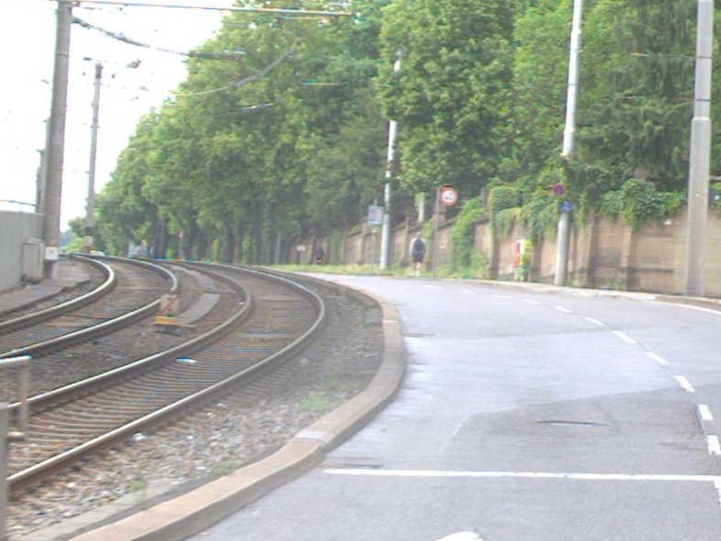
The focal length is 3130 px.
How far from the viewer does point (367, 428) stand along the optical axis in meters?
28.9

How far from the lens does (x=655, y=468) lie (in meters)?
25.6

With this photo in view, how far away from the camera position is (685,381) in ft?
132

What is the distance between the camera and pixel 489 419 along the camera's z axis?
31892 mm

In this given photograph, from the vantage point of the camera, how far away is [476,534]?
63.2 feet

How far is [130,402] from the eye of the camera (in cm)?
3515

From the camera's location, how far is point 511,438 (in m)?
29.2

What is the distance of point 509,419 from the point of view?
32013mm

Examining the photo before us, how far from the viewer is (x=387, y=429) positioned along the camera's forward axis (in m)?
30.2
